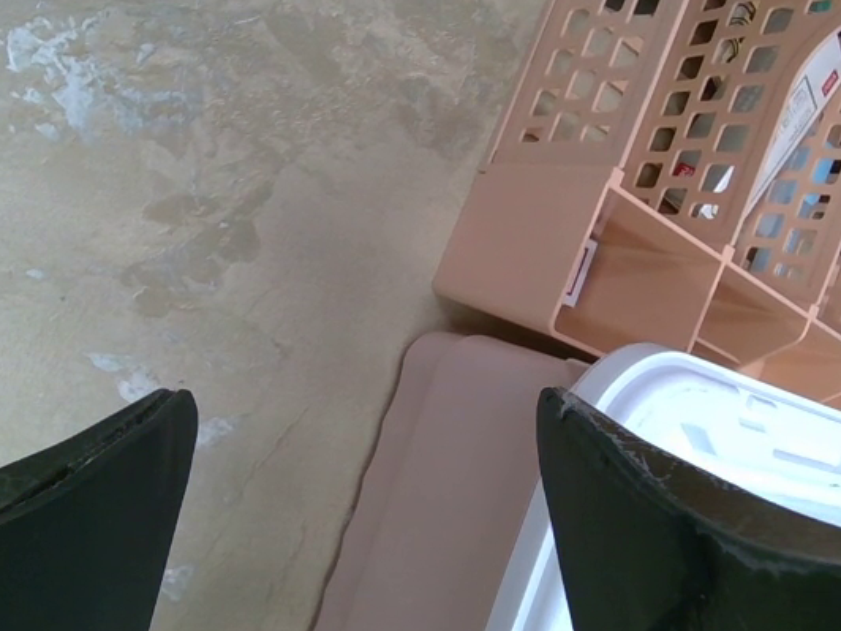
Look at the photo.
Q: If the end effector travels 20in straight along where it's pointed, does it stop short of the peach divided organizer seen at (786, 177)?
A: no
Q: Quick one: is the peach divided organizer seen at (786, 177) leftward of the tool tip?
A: no
